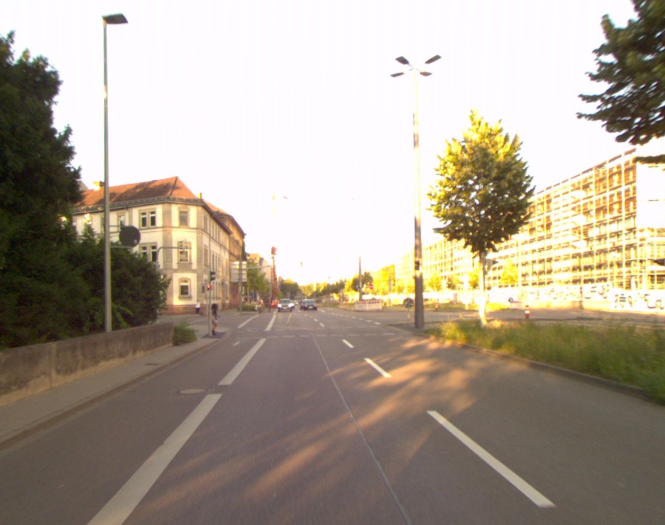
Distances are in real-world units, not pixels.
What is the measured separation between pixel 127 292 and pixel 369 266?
53.4 meters

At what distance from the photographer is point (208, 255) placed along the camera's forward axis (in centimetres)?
5527

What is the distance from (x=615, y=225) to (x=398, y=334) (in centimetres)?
6336

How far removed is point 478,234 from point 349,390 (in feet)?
32.0

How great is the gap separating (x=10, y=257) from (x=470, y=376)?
31.2 ft

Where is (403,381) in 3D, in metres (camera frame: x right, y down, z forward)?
(1.37, 2.36, 9.44)

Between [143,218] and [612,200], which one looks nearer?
[143,218]

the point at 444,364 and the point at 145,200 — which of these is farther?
the point at 145,200

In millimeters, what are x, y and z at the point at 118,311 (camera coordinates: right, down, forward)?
(-6353, 1465, 13749)

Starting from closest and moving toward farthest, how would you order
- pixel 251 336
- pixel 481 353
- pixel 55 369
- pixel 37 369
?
1. pixel 37 369
2. pixel 55 369
3. pixel 481 353
4. pixel 251 336

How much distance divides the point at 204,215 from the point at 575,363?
48.1 meters

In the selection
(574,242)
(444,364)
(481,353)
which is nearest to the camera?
(444,364)

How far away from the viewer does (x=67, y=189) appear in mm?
11156

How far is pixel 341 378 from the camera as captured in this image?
33.1ft

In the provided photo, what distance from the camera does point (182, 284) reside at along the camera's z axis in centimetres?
5051

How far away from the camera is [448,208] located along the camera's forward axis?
17.5 m

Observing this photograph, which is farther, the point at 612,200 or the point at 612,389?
the point at 612,200

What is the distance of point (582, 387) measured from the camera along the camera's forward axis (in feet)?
26.8

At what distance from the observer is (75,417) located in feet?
21.9

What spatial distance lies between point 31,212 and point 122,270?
5086 millimetres

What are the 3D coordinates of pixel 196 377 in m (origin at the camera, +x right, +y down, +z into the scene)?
(-3.16, 2.65, 10.74)

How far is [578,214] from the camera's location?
82.8 metres

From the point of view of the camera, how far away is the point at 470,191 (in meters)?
18.3
